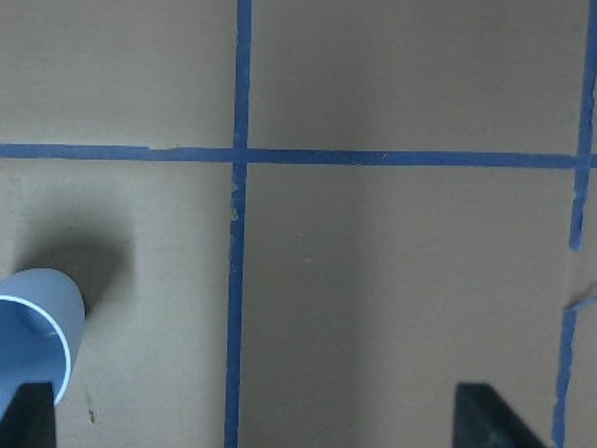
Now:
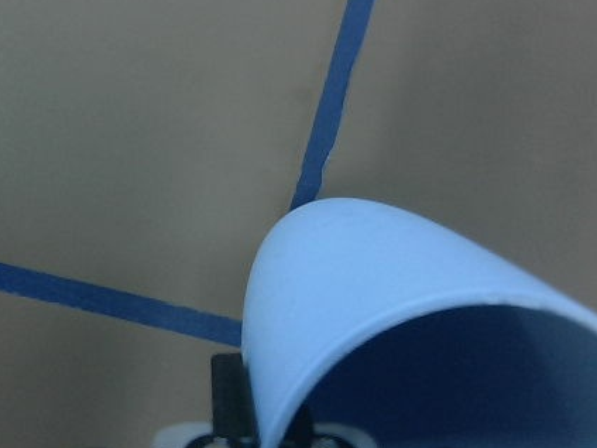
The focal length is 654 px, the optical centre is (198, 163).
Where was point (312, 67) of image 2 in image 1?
[579, 11]
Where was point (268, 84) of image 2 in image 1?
[557, 26]
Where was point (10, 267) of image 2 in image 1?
[443, 152]
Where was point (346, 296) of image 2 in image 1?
out of view
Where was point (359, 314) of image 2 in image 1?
out of view
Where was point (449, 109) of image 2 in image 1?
out of view
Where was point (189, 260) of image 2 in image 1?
[533, 129]
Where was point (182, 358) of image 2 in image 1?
[539, 180]
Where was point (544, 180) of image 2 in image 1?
out of view
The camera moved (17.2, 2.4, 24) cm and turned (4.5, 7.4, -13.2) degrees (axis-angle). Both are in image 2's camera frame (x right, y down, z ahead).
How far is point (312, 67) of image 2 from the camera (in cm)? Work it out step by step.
Match in image 1: (579, 11)
Lens distortion: small
Without the rotation = (579, 11) rotated by (-4.5, -7.4, 13.2) degrees = (487, 146)
Parallax in x = 487 - 312 = 175 px
Pixels from centre = 487 - 198 = 289 px
Depth = (focal length * move right - pixels from centre * move ahead) / parallax = (654 * 17.2 - 289 * 24) / 175 = (11248.8 - 6936) / 175 = 4312.8 / 175 = 24.6 cm
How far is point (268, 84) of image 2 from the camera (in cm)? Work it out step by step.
Match in image 1: (557, 26)
Lens distortion: small
Without the rotation = (557, 26) rotated by (-4.5, -7.4, 13.2) degrees = (466, 155)
Parallax in x = 466 - 268 = 198 px
Pixels from centre = 466 - 198 = 268 px
Depth = (focal length * move right - pixels from centre * move ahead) / parallax = (654 * 17.2 - 268 * 24) / 198 = (11248.8 - 6432) / 198 = 4816.8 / 198 = 24.3 cm
